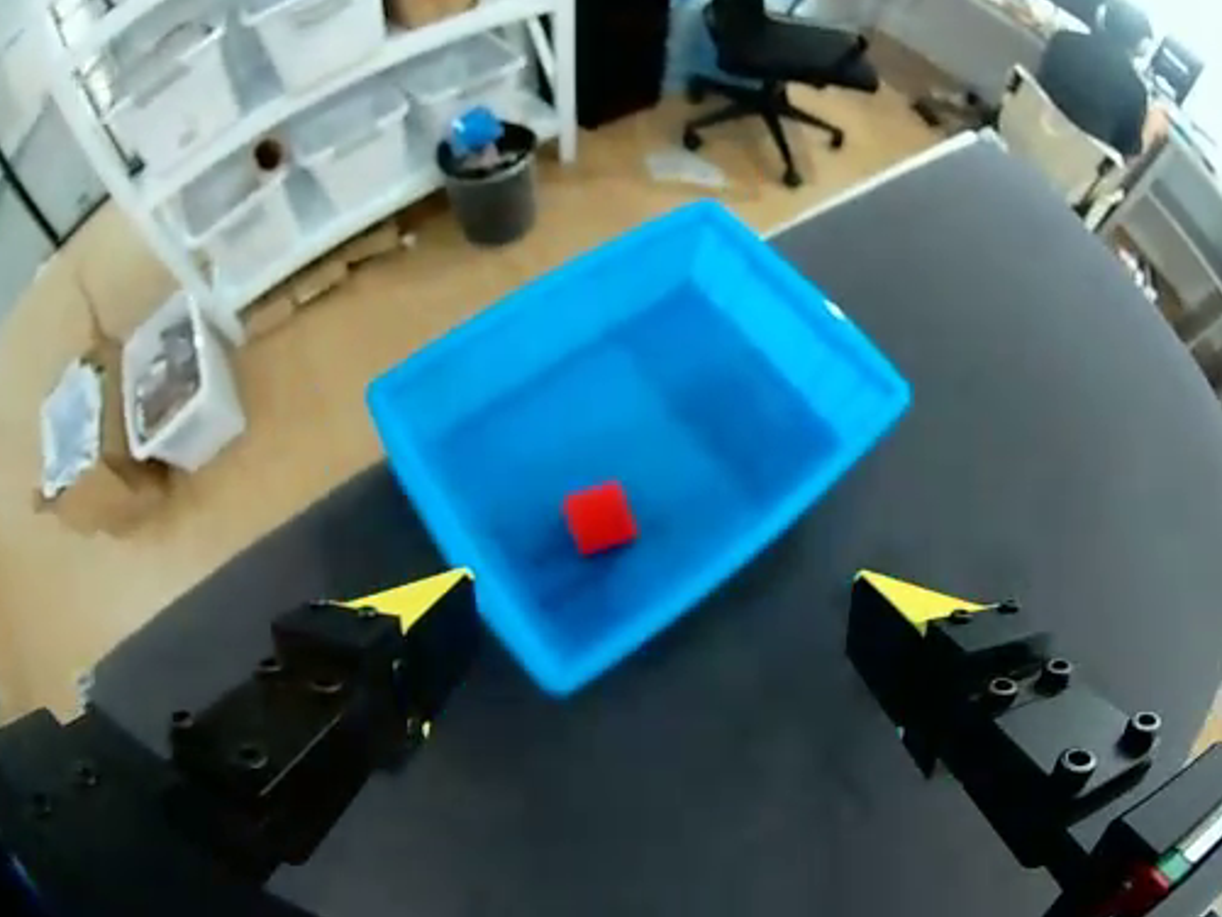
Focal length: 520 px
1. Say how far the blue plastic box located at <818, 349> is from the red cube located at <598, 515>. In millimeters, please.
152 mm
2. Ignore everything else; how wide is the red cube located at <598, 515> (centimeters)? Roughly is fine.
3 cm
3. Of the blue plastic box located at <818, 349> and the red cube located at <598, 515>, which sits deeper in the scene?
the blue plastic box
